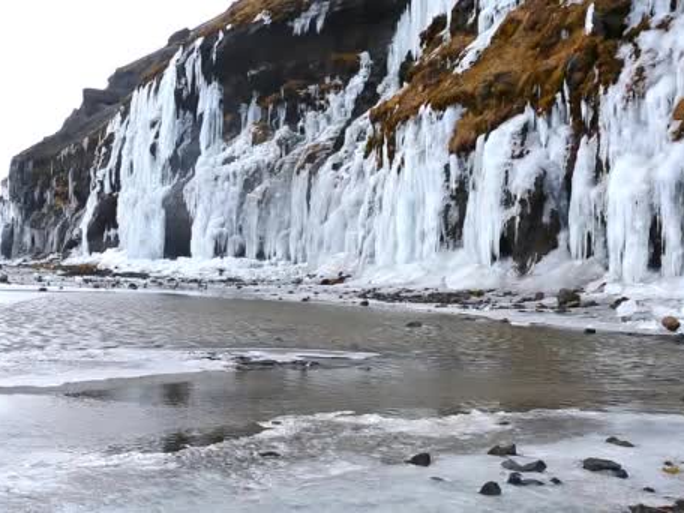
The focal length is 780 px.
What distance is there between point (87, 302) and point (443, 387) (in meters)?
23.1

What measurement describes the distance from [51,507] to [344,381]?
23.2 feet

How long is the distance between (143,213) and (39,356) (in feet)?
198

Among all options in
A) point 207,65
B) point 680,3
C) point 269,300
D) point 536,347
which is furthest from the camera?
point 207,65

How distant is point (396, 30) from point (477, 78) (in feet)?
89.0

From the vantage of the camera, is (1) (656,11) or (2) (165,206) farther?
(2) (165,206)

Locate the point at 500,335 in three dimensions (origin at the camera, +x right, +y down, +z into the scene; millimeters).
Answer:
(3917, 1949, 19242)

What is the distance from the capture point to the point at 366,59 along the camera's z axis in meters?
65.8

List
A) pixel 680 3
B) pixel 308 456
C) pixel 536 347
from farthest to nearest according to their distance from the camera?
pixel 680 3, pixel 536 347, pixel 308 456

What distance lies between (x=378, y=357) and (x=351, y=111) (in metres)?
49.5

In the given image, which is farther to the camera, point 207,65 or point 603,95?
point 207,65

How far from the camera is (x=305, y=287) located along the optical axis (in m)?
42.9

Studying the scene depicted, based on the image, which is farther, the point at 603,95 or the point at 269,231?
the point at 269,231

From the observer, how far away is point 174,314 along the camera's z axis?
1056 inches

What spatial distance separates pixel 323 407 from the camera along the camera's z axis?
415 inches

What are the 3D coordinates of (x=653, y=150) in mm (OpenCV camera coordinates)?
(10245, -3482, 25428)

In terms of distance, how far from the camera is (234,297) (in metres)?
36.7

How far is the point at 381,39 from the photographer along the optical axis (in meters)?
65.9

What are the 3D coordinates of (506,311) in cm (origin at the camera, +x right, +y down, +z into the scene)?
(534, 178, 2525)

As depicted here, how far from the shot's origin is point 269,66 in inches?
2709

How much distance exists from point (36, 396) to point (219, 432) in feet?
12.0

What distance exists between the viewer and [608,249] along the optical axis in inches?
1064

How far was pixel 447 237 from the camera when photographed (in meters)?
37.3
